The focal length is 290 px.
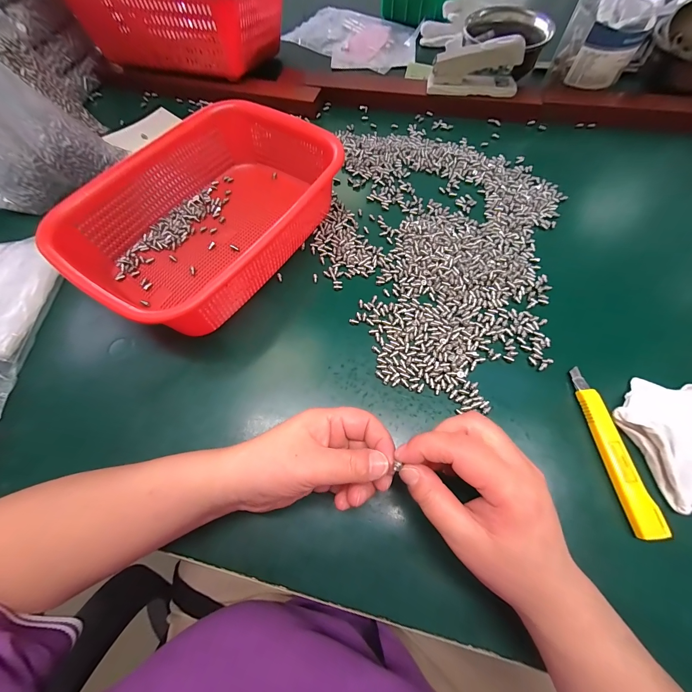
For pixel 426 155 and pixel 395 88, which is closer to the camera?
pixel 426 155

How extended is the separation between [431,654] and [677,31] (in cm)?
91.1

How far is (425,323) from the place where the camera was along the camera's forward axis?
0.30m

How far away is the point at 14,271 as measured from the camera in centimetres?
32.4

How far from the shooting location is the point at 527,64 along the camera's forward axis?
438 millimetres

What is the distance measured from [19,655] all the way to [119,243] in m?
0.35

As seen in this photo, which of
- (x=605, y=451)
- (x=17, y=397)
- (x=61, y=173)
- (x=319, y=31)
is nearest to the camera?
(x=605, y=451)

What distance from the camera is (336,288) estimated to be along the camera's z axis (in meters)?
0.33

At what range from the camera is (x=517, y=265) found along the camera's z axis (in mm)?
324

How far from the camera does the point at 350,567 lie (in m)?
0.22

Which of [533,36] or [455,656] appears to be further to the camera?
[533,36]

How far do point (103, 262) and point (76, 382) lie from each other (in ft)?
0.45

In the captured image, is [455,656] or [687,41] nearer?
[455,656]

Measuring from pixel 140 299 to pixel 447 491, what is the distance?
0.35 m

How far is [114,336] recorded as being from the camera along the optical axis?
12.89 inches

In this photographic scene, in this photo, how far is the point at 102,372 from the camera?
0.30 m

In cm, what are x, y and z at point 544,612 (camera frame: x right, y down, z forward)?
(10.9, 14.7, 16.2)

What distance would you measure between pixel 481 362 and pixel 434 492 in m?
0.15

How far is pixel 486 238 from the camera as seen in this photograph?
34.4 cm

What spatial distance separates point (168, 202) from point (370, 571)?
45.0cm

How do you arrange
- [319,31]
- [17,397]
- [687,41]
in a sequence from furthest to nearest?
[319,31], [687,41], [17,397]

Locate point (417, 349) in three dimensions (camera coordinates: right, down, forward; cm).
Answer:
(7.1, 0.3, 29.2)

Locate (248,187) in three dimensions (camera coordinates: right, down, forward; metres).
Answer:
(-0.131, -0.212, 0.392)
